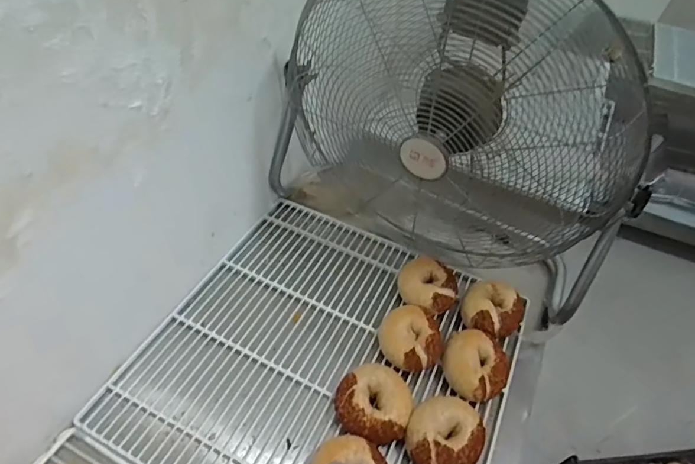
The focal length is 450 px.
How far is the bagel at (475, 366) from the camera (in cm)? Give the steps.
Opposite edges: (475, 329), (475, 402)
Physical size: about 12.0 cm
Size in the image = 402 - 329 = 73 px
Distance = focal length * physical size / size in the image = 450 * 12.0 / 73 = 74.0 cm
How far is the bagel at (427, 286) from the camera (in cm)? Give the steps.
Opposite edges: (398, 273), (456, 299)
Physical size: about 12.0 cm
Size in the image = sqrt((456 - 398)^2 + (299 - 273)^2) = 64 px
Distance = focal length * physical size / size in the image = 450 * 12.0 / 64 = 84.4 cm
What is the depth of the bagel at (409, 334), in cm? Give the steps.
Opposite edges: (409, 304), (409, 372)
Physical size: about 11.4 cm
Size in the image = 372 - 304 = 68 px
Distance = focal length * physical size / size in the image = 450 * 11.4 / 68 = 75.4 cm
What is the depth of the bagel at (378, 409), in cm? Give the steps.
Opposite edges: (377, 363), (377, 445)
Physical size: about 12.5 cm
Size in the image = 445 - 363 = 82 px
Distance = focal length * physical size / size in the image = 450 * 12.5 / 82 = 68.6 cm
